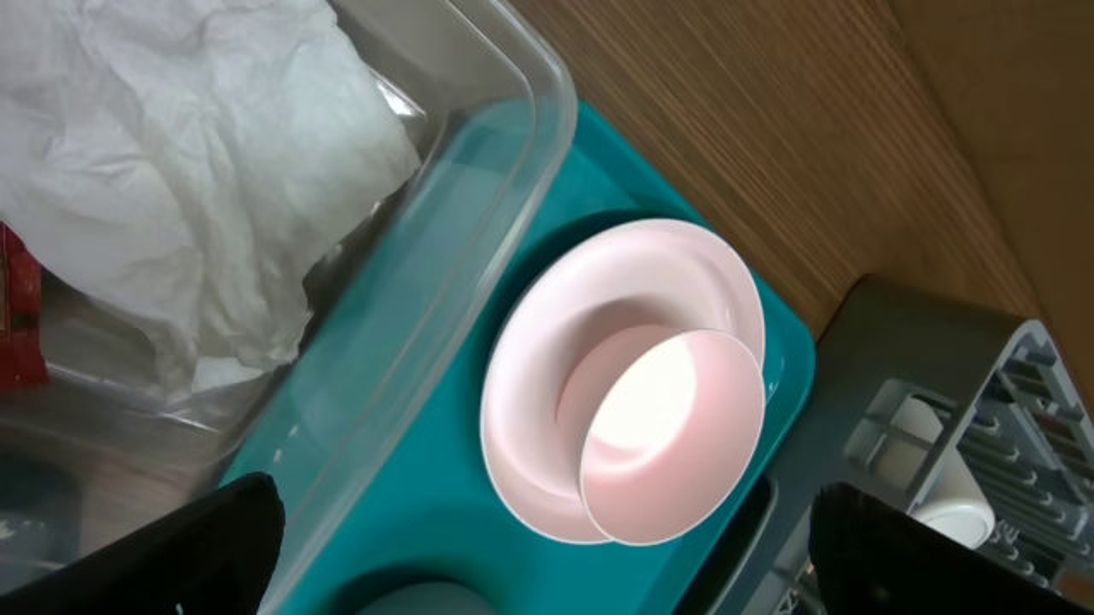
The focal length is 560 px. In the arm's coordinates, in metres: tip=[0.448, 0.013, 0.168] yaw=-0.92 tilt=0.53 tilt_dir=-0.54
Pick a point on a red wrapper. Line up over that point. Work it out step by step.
Red wrapper: pixel (31, 373)
Spot straight below the gripper: (428, 374)
Gap right in the picture: about -0.099 m
Gap up in the picture: about -0.003 m
Picture right, in the arm's axes = (cos(yaw), sin(yaw)) = (cos(-0.92), sin(-0.92)) = (0.606, -0.796)
Picture up, in the arm's axes = (-sin(yaw), cos(yaw)) = (0.796, 0.606)
Move = gap right * picture right + gap up * picture up = -0.099 * (0.606, -0.796) + (-0.003) * (0.796, 0.606) = (-0.062, 0.077) m
Target = tip + move = (0.448, 0.013) + (-0.062, 0.077) = (0.386, 0.090) m
Distance to move = sqrt((-0.062)^2 + 0.077^2) = 0.099 m
Lined up before the move (within 0.02 m)? 0.099 >= 0.02, so no
